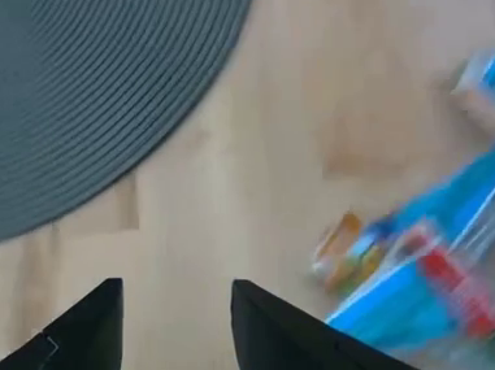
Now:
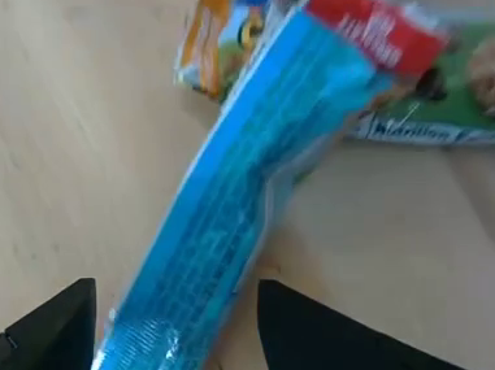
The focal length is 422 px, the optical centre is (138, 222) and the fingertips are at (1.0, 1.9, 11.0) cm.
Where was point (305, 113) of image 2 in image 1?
[399, 330]
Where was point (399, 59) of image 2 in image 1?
[469, 321]
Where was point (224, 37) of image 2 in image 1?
[350, 251]
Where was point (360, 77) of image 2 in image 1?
[439, 322]
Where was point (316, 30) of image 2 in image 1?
[415, 284]
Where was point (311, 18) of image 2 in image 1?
[414, 275]
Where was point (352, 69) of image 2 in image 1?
[434, 316]
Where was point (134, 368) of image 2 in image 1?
out of view
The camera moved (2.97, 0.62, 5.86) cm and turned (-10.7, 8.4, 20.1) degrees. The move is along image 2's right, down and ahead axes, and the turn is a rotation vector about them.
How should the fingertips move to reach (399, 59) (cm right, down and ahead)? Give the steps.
Match in image 1: (469, 321)
Lens distortion: small
Without the rotation = (469, 321) rotated by (10.7, -8.4, -20.1) degrees = (378, 139)
Shift in y = 139 - 59 = 80 px
Pixels from centre = 139 - 222 = -83 px
Depth = (focal length × move down - pixels from centre × move ahead) / shift = (422 × 0.62 - (-83) × 5.86) / 80 = (261.64 - (-486.38)) / 80 = 748.02 / 80 = 9.4 cm
Right of the camera = (x - centre x) × depth / focal length = (399 - 138) × 9.4 / 422 = 5.8 cm
Down from the camera = (y - centre y) × depth / focal length = (59 - 222) × 9.4 / 422 = -3.6 cm
From the fingertips = (right, down, depth) - fingertips = (5.8, -3.6, 9.4) - (1.0, 1.9, 11.0) = (4.8, -5.5, -1.6) cm
Between the fingers? no
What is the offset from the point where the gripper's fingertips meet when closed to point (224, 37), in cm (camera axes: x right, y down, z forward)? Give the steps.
Match in image 1: (350, 251)
Lens distortion: small
Without the rotation = (350, 251) rotated by (10.7, -8.4, -20.1) degrees = (265, 112)
Shift in y = 112 - 37 = 75 px
Pixels from centre = 112 - 222 = -110 px
Depth = (focal length × move down - pixels from centre × move ahead) / shift = (422 × 0.62 - (-110) × 5.86) / 75 = (261.64 - (-644.6)) / 75 = 906.24 / 75 = 12.1 cm
Right of the camera = (x - centre x) × depth / focal length = (224 - 138) × 12.1 / 422 = 2.5 cm
Down from the camera = (y - centre y) × depth / focal length = (37 - 222) × 12.1 / 422 = -5.3 cm
From the fingertips = (right, down, depth) - fingertips = (2.5, -5.3, 12.1) - (1.0, 1.9, 11.0) = (1.5, -7.2, 1.1) cm
Between the fingers? no
